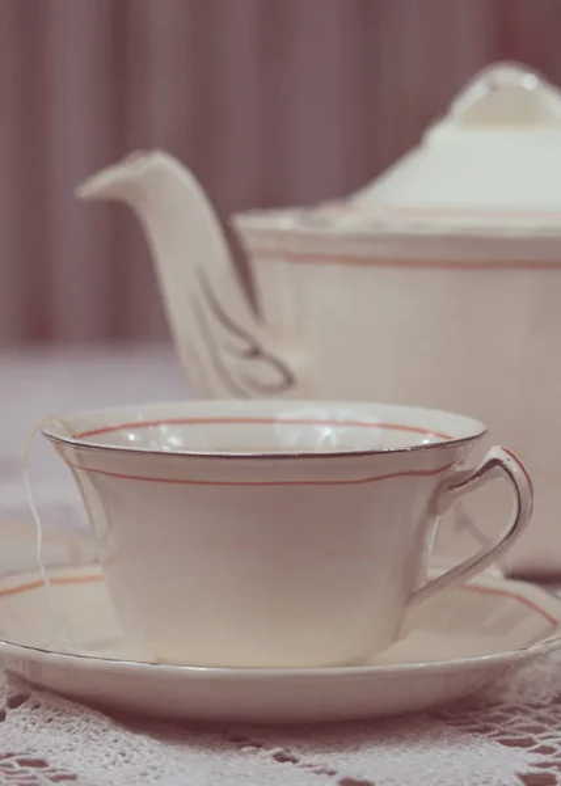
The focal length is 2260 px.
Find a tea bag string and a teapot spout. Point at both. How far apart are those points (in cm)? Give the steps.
Tea bag string: at (39, 529), depth ≈ 51.3 cm
Teapot spout: at (197, 282), depth ≈ 70.3 cm
Offset in the image plane ≈ 7.2 cm
Depth offset = 70.3 − 51.3 = 19.0 cm
Total distance = √(offset in the image plane² + depth offset²) = √(7.2² + 19.0²) = 20.3 cm
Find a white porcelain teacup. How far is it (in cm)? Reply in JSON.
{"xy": [275, 523], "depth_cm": 47.4}
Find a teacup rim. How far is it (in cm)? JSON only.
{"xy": [261, 455], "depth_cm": 46.1}
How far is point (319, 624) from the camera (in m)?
0.485
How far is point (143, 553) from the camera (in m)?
0.486
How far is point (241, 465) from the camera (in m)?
0.463
